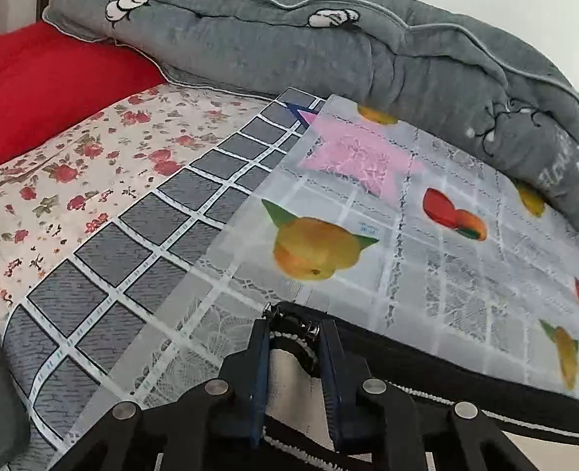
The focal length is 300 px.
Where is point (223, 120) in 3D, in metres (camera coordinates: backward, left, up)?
(-0.304, 0.070, 0.123)

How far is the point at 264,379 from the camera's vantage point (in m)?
0.080

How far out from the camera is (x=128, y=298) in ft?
0.435

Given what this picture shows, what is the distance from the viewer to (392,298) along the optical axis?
169mm

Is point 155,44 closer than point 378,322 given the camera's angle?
No

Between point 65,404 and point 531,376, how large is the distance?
10.42 inches

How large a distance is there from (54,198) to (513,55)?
1.870 ft

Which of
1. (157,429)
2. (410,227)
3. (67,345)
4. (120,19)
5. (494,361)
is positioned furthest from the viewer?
(120,19)

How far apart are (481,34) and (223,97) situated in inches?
15.03

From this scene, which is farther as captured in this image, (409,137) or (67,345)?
(409,137)

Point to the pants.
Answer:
(520, 408)

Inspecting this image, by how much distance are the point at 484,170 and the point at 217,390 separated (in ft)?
1.282

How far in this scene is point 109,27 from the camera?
0.291 meters

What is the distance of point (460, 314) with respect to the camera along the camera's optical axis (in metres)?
0.169

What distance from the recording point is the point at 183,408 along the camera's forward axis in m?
0.060

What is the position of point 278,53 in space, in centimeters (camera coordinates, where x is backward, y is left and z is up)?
(-33.6, 1.4, 23.2)

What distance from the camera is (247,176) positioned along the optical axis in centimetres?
22.8

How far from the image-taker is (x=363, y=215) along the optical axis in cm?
22.4
